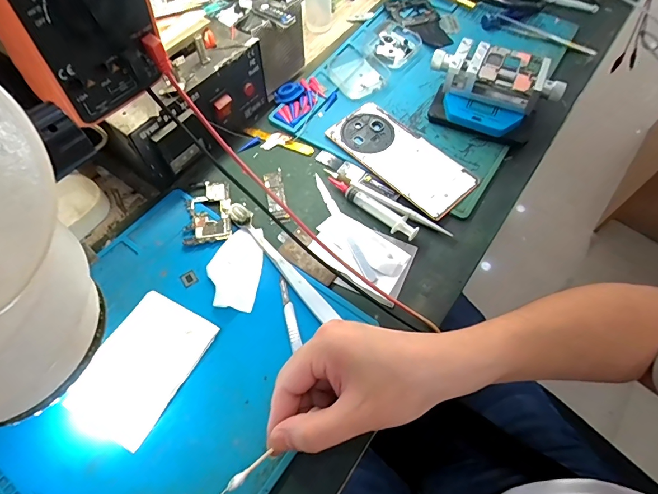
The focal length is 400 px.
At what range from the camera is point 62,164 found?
0.621 feet

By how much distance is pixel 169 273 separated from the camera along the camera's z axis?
36.5 cm

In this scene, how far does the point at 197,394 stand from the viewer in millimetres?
314

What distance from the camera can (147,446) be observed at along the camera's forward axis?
0.964 feet

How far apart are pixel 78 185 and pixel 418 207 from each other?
0.335 m

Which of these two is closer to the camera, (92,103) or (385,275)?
(92,103)

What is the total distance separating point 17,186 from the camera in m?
0.101

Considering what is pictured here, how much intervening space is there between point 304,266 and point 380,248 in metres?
0.073

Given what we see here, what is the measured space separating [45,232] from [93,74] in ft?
0.640

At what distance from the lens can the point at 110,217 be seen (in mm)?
400

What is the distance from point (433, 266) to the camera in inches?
14.53

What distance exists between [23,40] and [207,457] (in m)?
0.282

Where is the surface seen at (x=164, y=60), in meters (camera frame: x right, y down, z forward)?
(-0.113, -0.128, 0.273)

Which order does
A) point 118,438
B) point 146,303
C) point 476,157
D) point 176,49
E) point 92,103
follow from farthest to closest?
point 476,157, point 176,49, point 146,303, point 118,438, point 92,103

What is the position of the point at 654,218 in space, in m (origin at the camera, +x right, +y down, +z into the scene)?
(0.974, -0.086, 1.197)

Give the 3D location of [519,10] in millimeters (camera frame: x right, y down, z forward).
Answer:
(252, -312, 530)

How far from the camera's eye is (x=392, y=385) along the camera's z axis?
0.239m

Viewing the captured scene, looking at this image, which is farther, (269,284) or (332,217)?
(332,217)

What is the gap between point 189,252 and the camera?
14.72 inches

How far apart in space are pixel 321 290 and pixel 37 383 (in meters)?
0.216

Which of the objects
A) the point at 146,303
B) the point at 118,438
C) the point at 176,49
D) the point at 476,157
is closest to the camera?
the point at 118,438

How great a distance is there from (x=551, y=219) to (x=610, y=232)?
16.7cm

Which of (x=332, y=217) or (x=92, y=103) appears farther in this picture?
(x=332, y=217)
